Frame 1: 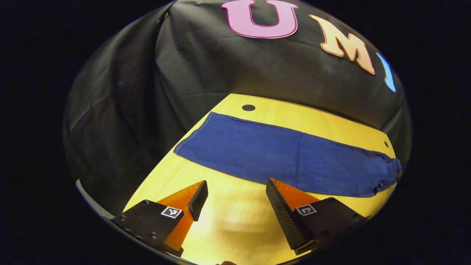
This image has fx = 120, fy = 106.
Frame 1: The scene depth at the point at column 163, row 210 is 5.7 centimetres.
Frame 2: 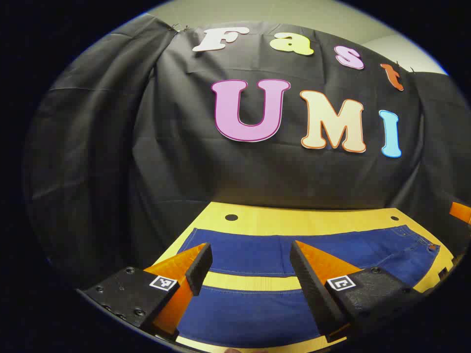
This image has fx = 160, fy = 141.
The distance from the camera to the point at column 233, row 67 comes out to 57.5 centimetres.
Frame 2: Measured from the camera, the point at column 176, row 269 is 8.2 centimetres away.
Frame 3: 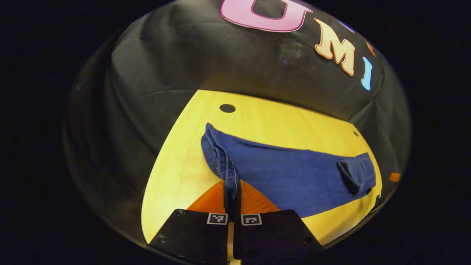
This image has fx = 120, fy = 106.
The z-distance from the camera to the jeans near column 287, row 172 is 21.6 centimetres.
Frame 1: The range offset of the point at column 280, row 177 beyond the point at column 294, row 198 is 13.5 centimetres.
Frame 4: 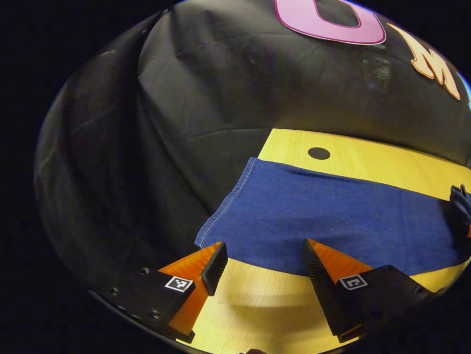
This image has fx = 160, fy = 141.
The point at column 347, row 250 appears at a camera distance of 13.3 centimetres.
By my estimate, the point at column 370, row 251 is 11.9 centimetres from the camera.
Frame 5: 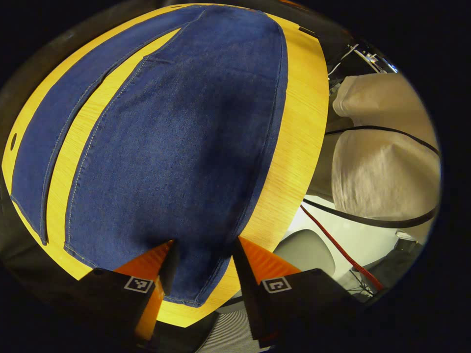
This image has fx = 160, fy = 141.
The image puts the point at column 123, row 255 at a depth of 10.2 centimetres.
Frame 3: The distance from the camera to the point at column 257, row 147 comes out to 25.8 centimetres.
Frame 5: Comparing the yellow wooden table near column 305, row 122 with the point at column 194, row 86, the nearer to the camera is the point at column 194, row 86.
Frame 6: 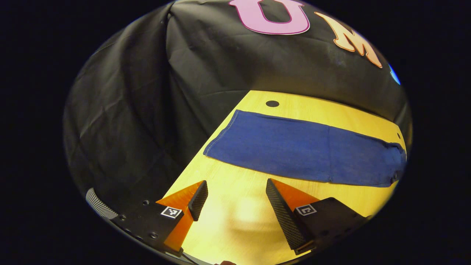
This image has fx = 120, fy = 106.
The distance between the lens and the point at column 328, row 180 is 16.5 centimetres.
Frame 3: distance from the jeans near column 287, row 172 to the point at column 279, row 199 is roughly 6.7 centimetres
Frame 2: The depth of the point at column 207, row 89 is 62.4 centimetres.
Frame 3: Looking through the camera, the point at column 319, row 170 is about 22.6 centimetres away.
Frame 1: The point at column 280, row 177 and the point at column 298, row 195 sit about 14.1 centimetres from each other.
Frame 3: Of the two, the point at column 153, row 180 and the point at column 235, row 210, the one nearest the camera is the point at column 235, row 210.
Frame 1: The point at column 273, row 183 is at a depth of 12.1 centimetres.
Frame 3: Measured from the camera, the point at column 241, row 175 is 19.9 centimetres away.
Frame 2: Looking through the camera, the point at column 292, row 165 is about 66.4 centimetres away.
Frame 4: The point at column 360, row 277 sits 4.8 centimetres from the camera.
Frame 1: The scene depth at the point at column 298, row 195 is 8.6 centimetres.
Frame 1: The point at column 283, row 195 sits 9.2 centimetres from the camera.
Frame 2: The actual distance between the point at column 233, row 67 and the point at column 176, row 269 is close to 82.5 centimetres.
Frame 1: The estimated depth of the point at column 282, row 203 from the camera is 7.9 centimetres.
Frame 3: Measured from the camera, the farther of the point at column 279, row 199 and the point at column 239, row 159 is the point at column 239, row 159.
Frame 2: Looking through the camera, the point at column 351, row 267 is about 6.5 centimetres away.
